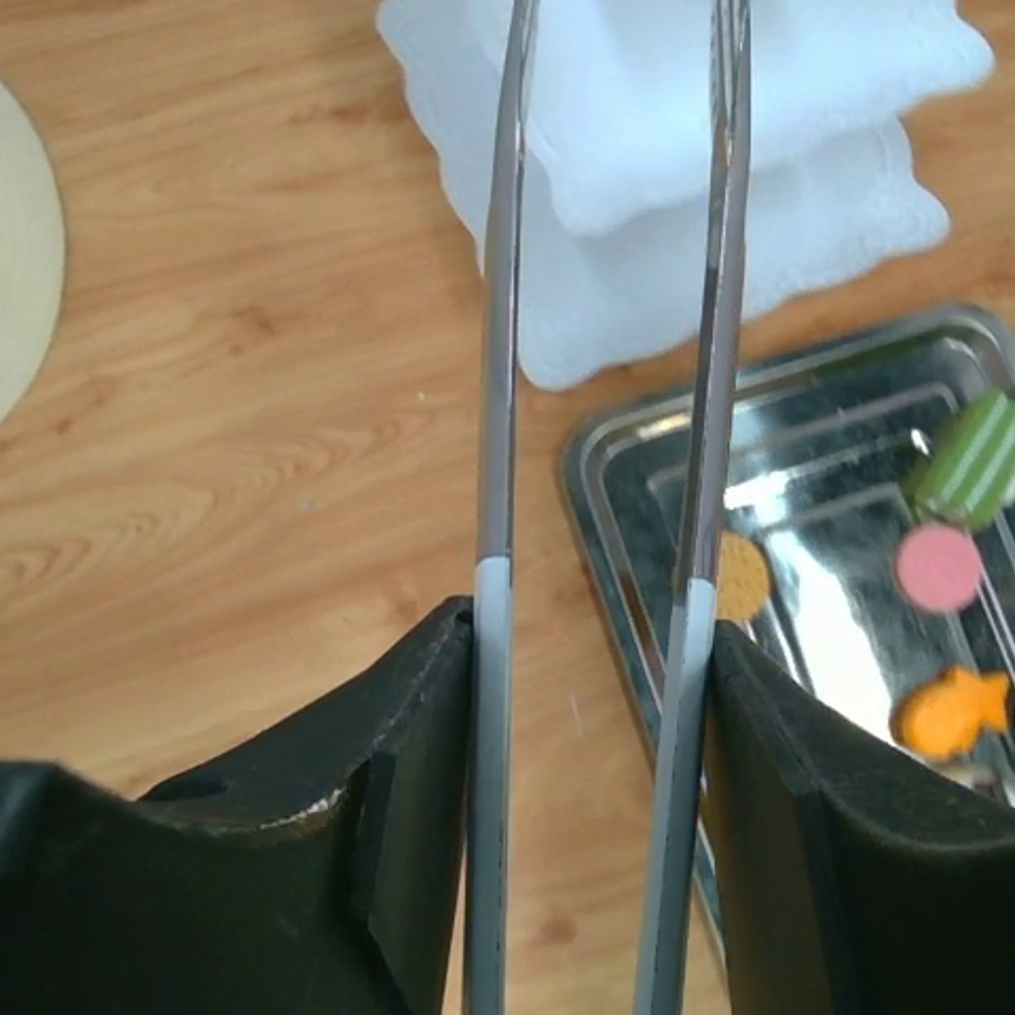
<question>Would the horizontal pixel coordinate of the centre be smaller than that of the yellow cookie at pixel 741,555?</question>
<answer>Yes.</answer>
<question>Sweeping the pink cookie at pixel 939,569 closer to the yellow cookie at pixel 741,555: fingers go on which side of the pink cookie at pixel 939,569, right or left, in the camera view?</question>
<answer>Right.</answer>
